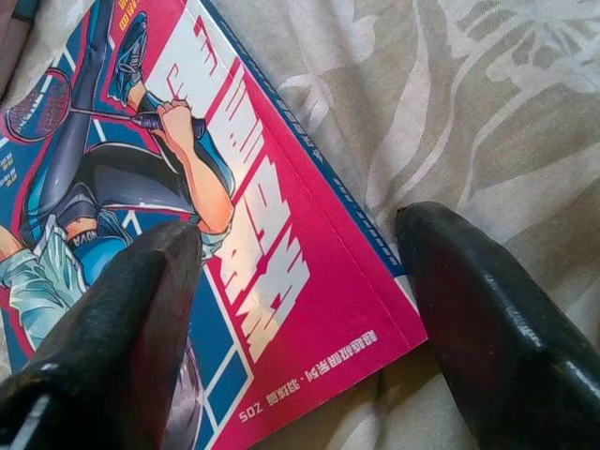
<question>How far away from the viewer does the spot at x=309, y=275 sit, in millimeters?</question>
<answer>102 millimeters</answer>
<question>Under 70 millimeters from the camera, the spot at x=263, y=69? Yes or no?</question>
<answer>no</answer>
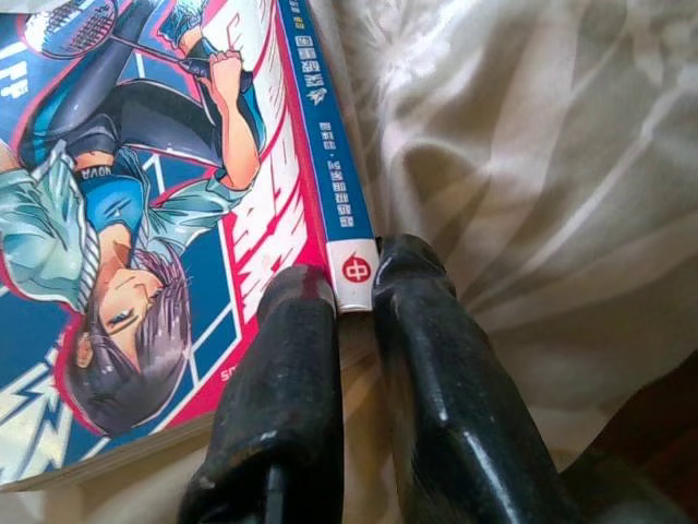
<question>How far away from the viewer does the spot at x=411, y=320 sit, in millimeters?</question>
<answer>68 millimeters</answer>
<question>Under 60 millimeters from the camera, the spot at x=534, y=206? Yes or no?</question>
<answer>no</answer>
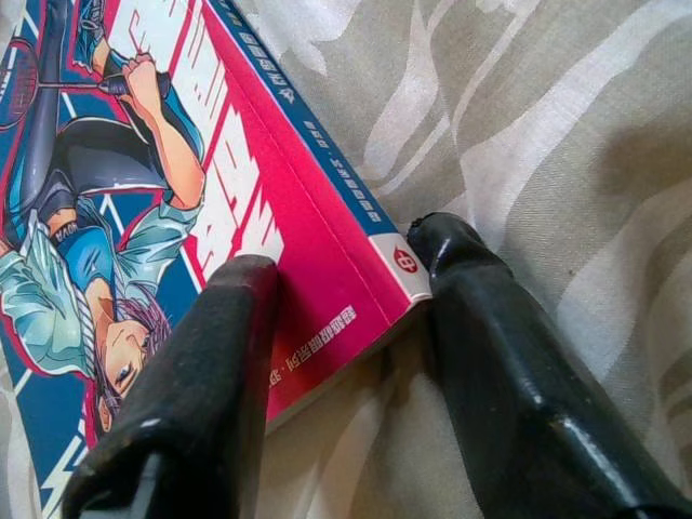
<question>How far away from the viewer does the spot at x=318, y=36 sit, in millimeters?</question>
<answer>108 millimeters</answer>
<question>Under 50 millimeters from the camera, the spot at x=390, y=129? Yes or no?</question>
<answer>no</answer>
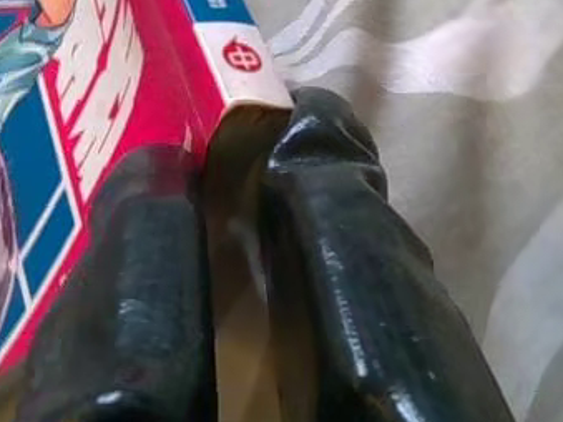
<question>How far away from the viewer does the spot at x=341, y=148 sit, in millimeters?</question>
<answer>96 millimeters</answer>
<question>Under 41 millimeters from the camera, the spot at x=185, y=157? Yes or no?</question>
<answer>no</answer>
